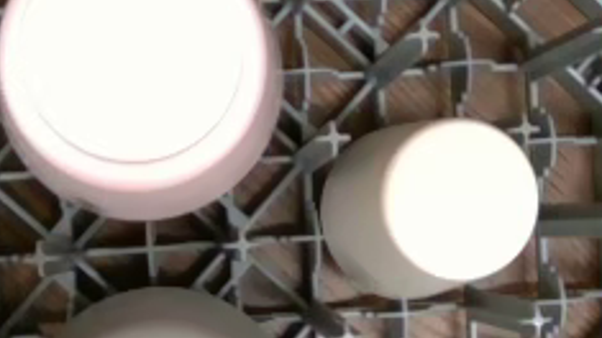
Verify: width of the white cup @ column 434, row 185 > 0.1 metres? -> no
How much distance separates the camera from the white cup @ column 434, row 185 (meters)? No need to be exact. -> 0.29
